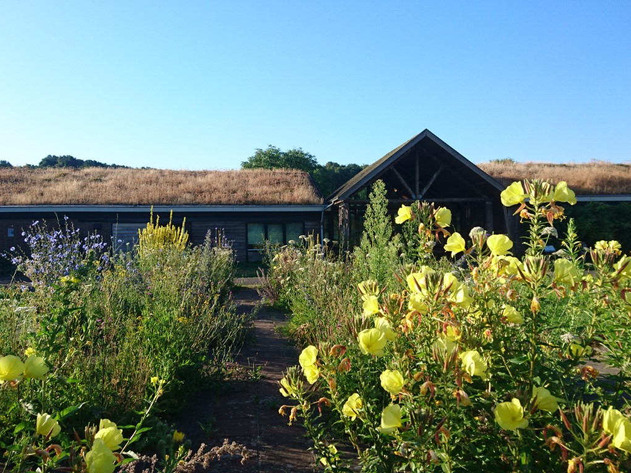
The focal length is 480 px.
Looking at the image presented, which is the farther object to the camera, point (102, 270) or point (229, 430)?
point (102, 270)

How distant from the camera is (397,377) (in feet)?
5.56

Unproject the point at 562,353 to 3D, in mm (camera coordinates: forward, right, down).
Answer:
(1947, 990, 468)

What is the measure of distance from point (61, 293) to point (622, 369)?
3159 mm

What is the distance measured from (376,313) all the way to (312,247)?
21.1 feet

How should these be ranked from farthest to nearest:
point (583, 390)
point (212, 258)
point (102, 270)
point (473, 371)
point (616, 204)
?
point (616, 204)
point (212, 258)
point (102, 270)
point (583, 390)
point (473, 371)

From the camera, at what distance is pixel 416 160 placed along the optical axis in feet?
48.9

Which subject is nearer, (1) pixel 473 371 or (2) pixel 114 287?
(1) pixel 473 371

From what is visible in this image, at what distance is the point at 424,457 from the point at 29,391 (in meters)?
1.80

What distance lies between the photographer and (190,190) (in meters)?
18.4

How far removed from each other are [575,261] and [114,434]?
3005 mm

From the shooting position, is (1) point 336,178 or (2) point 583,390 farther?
(1) point 336,178

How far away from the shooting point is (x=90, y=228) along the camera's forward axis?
17077 millimetres

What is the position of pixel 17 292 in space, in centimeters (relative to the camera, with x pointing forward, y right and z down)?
(452, -290, 55)

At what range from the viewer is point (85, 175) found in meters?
20.1

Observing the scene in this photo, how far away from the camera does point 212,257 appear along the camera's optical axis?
8809 mm

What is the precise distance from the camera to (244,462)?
8.31 ft

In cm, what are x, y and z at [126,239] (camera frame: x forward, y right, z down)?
(1725, -695, 10)

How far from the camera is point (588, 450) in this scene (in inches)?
52.5

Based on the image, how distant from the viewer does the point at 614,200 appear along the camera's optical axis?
1804cm

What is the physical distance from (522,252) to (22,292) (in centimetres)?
1382

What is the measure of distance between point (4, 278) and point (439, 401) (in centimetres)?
1602

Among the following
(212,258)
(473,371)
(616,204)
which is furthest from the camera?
(616,204)
